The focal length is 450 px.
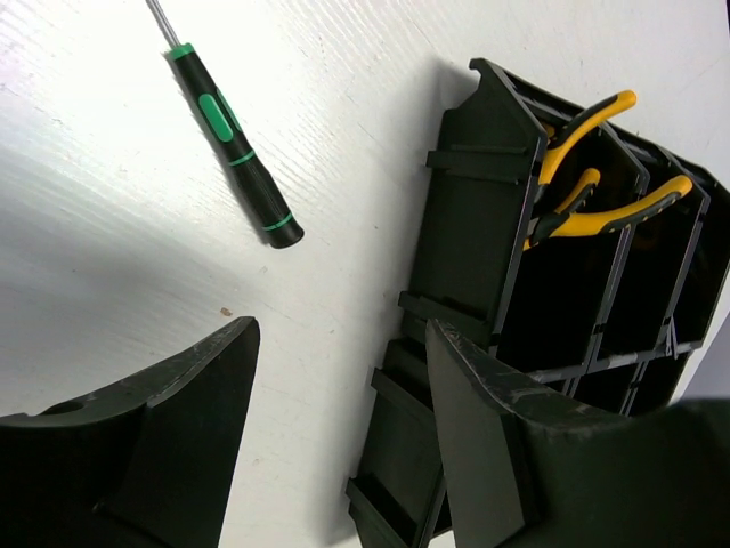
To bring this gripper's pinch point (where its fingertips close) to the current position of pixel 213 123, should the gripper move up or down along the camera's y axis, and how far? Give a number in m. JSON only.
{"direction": "up", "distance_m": 0.083}

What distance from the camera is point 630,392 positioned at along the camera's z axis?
393mm

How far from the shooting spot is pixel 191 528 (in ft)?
0.306

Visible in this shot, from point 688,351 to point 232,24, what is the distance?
0.482m

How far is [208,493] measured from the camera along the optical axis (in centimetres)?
10.3

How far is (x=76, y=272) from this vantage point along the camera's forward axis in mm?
188

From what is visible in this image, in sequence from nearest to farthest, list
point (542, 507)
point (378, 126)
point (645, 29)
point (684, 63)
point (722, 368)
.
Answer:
1. point (542, 507)
2. point (378, 126)
3. point (645, 29)
4. point (684, 63)
5. point (722, 368)

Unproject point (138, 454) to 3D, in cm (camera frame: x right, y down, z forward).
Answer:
(-3.5, 2.8, 7.1)

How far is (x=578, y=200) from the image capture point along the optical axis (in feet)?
0.927

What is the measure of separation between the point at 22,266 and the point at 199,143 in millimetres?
87

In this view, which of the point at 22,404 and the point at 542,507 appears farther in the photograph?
the point at 22,404

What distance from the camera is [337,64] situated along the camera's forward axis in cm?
22.6

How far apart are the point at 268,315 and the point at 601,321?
0.727 ft

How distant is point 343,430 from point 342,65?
231mm

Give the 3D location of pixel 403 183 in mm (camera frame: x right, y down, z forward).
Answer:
(29, -58, 274)

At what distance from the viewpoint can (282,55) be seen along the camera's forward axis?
0.209m

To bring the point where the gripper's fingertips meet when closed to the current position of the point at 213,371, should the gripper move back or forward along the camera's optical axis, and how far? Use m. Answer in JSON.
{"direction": "back", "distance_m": 0.044}

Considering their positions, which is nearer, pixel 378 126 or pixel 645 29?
pixel 378 126

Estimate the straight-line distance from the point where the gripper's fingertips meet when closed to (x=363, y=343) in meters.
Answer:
0.150

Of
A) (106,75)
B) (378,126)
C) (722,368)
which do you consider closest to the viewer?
(106,75)

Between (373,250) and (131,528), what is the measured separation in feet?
0.711

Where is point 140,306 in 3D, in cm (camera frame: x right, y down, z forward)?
(-10.0, 1.3, 20.7)

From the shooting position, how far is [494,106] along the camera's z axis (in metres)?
0.237

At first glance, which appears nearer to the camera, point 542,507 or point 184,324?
point 542,507

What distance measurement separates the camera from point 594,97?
36.0cm

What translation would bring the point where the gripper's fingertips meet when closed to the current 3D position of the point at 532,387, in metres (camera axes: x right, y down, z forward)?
(0.040, 0.005, -0.062)
